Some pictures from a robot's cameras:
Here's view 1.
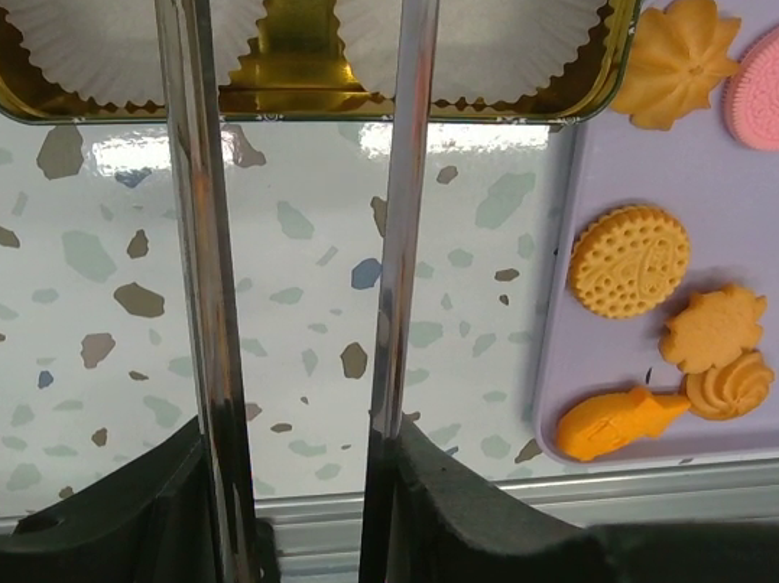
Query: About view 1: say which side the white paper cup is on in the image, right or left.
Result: Right.
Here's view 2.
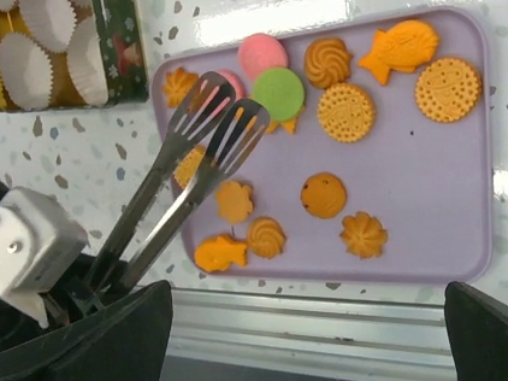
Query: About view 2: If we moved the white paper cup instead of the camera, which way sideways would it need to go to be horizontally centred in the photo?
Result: Right.
